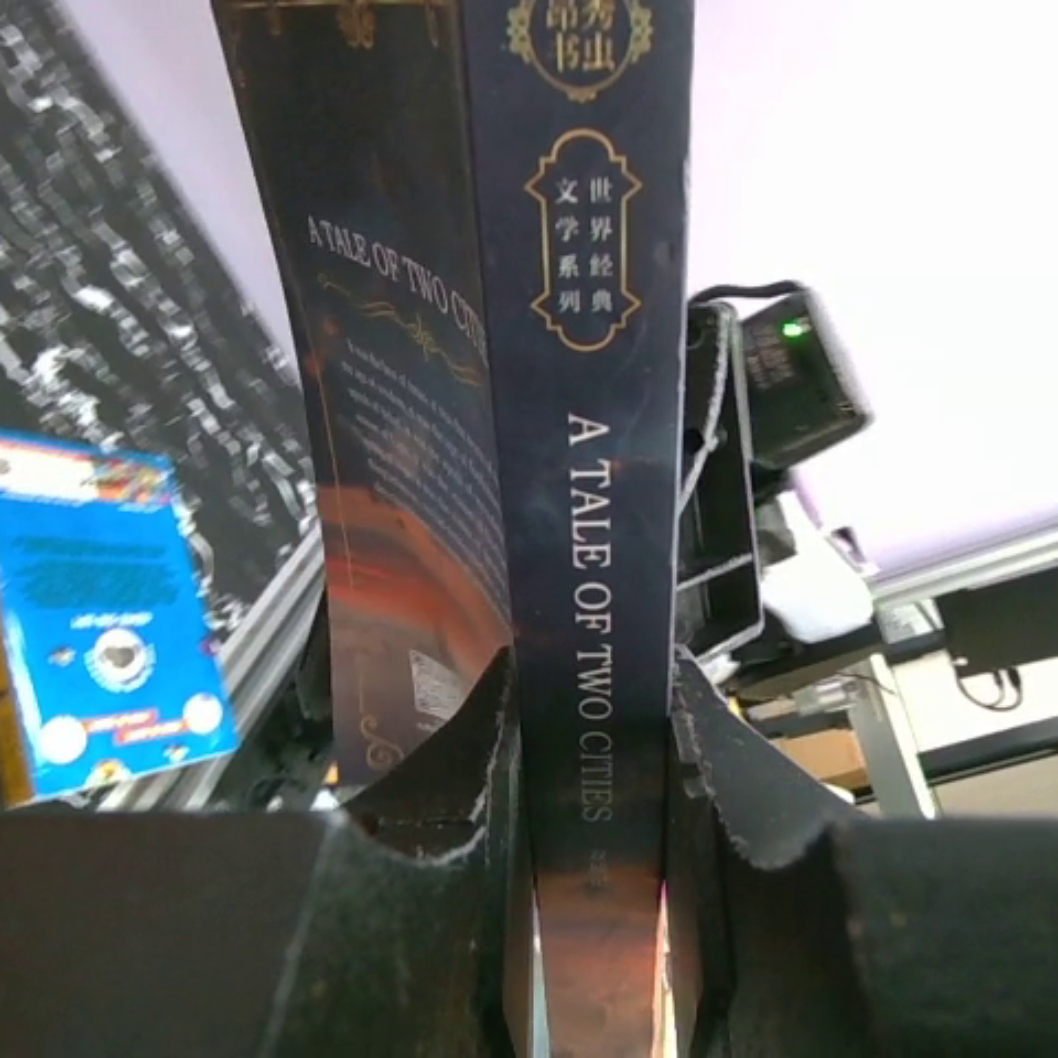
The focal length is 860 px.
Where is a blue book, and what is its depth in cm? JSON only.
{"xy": [102, 682], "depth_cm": 46.8}
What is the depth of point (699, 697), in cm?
11.0
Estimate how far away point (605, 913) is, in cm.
12.9
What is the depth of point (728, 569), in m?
0.258
